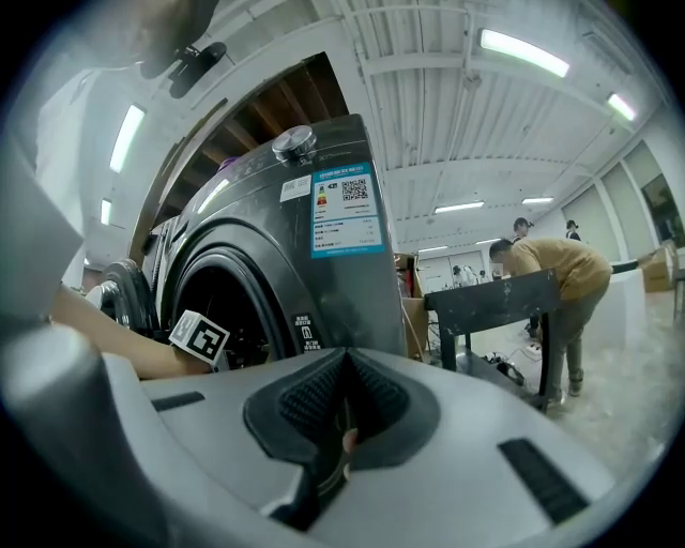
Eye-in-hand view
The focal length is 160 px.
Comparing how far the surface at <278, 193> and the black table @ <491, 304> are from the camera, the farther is the black table @ <491, 304>.
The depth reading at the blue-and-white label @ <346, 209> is 155mm.
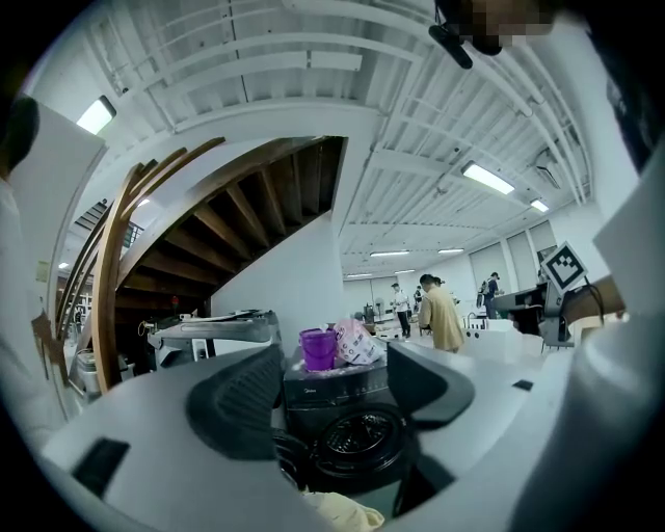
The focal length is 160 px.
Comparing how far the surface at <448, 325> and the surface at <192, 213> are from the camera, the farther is the surface at <448, 325>.
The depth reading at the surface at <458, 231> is 3629mm.
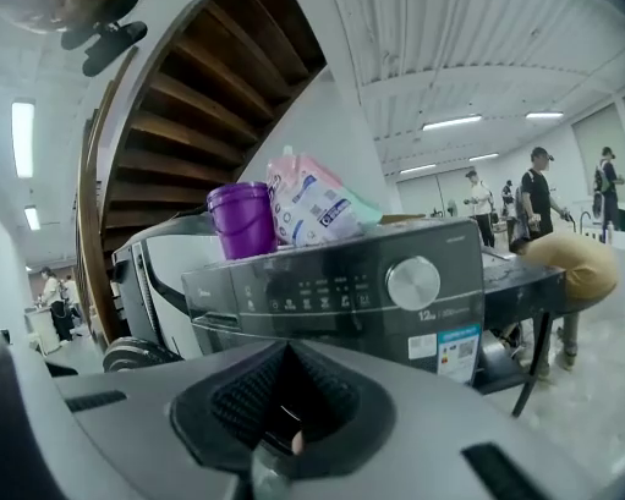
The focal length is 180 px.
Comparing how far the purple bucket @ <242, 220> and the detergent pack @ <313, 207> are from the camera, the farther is the purple bucket.
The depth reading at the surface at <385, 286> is 231mm.
